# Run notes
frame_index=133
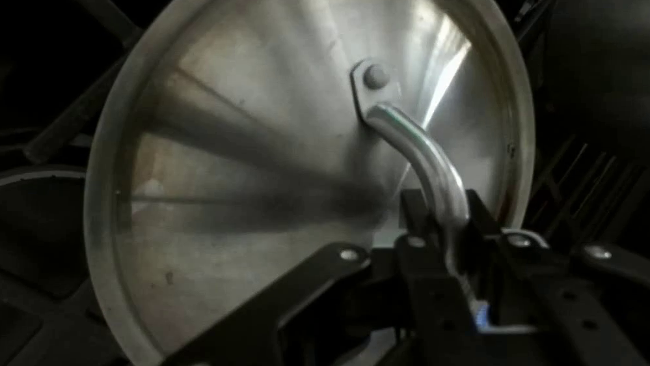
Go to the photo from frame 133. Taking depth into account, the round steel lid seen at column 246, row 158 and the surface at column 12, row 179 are 10 cm apart.
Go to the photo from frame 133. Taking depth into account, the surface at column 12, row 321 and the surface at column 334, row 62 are 16 cm apart.
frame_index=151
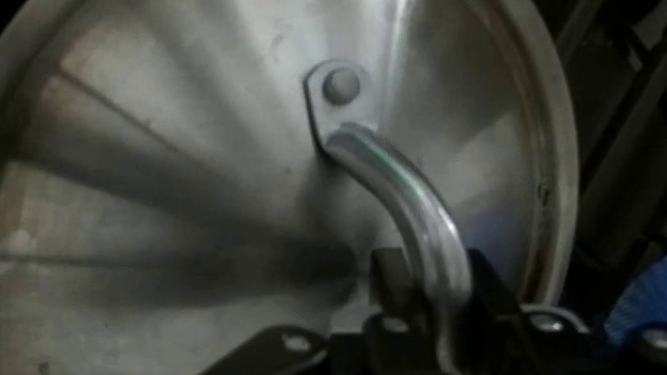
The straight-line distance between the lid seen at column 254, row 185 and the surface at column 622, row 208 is 19 cm.
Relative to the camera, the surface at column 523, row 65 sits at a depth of 20 cm.
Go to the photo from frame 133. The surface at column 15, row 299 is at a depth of 20 cm.
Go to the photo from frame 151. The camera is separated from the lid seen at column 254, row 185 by 16 cm.
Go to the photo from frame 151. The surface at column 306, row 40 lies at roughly 16 cm from the camera.
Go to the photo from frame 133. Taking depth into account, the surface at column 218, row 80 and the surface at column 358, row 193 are 6 cm apart.
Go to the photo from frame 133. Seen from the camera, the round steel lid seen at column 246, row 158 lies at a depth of 16 cm.
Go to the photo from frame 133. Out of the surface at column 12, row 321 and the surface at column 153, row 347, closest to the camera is the surface at column 153, row 347.
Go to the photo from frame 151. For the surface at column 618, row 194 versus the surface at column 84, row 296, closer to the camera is the surface at column 84, row 296.
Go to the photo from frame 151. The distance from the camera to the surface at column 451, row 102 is 19 cm.
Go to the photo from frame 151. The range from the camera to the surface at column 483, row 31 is 19 cm.
